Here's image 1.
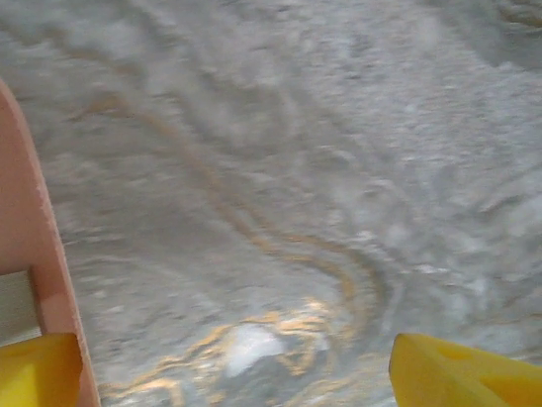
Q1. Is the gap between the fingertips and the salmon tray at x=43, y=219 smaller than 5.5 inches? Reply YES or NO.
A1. YES

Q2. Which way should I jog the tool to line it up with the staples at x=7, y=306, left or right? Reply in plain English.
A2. My answer: left.

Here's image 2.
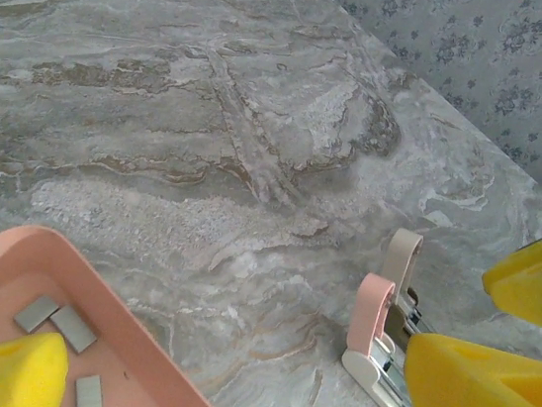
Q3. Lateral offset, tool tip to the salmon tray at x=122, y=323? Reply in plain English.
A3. Estimate: 2.2 inches left.

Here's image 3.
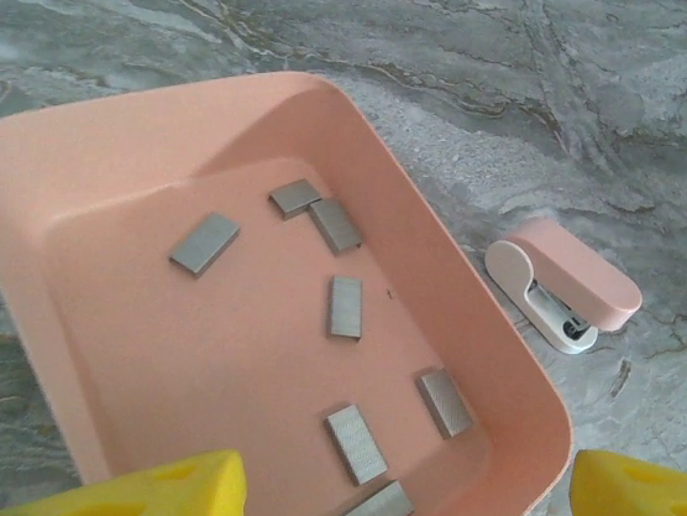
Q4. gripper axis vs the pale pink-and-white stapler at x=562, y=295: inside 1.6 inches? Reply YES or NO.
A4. NO

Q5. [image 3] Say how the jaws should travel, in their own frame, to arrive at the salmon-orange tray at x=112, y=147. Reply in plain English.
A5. 4.1 inches left, 1.8 inches up and 4.1 inches forward.

